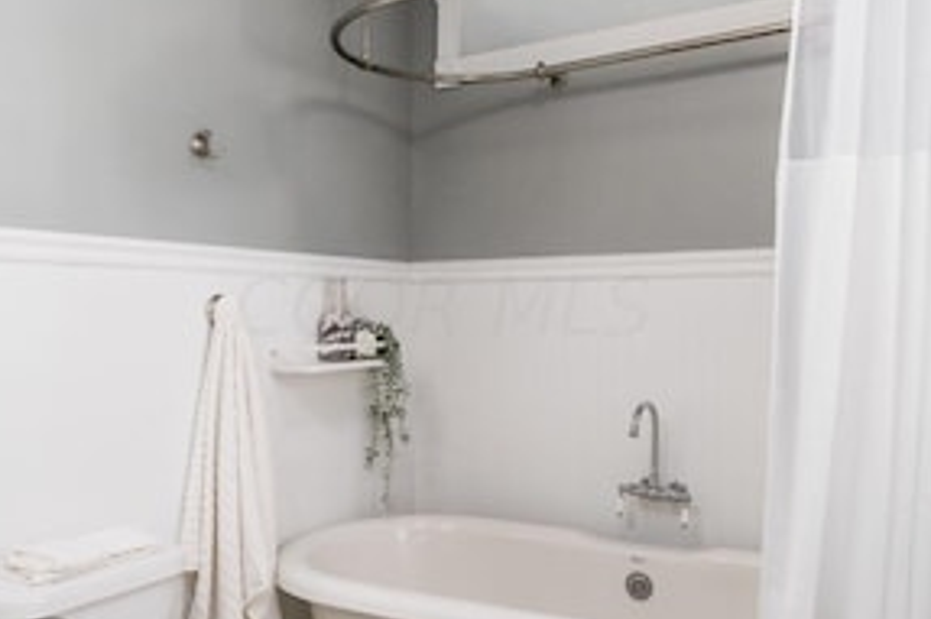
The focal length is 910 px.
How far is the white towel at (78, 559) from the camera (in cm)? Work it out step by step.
Edges: (1, 571), (156, 540)
Actual span ≈ 32.5 cm
Apparent span = √((156 - 1)² + (571 - 540)²) = 158 px
Distance from the camera = focal length · actual span / apparent span = 910 · 32.5 / 158 = 187.2 cm
